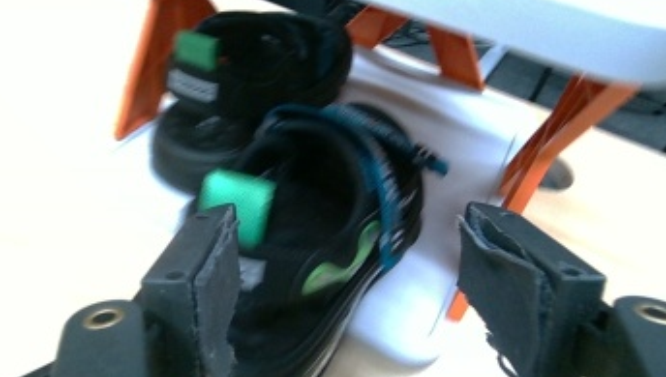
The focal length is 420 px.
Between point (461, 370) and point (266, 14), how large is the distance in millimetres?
241

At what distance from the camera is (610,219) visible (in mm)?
302

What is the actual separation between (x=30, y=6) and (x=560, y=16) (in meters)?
0.477

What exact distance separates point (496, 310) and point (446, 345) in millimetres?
145

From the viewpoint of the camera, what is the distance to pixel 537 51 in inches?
3.91

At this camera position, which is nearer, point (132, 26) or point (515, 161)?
point (515, 161)

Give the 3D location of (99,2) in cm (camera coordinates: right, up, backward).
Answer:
(-23.5, 18.7, -41.7)

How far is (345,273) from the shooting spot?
175 mm

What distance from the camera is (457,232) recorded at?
0.259 metres

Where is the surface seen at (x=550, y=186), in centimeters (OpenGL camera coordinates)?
(16.1, 0.1, -31.8)

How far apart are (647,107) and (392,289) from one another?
2085 mm

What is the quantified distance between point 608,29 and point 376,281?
16.0cm

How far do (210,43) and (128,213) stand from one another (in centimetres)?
11.7

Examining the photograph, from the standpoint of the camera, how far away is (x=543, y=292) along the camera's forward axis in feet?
0.237

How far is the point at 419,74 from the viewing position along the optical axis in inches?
15.03

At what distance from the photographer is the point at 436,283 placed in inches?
9.08

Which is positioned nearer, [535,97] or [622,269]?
[622,269]

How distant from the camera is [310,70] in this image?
0.298 metres

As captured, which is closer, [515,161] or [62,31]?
[515,161]

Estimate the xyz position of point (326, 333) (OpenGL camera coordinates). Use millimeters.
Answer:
(-3, -59, -169)

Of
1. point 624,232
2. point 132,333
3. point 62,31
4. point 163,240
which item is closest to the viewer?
point 132,333

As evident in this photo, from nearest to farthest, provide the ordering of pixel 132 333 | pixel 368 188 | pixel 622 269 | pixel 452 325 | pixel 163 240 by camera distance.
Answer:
pixel 132 333 < pixel 368 188 < pixel 452 325 < pixel 163 240 < pixel 622 269

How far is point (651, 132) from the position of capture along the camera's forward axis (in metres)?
1.689
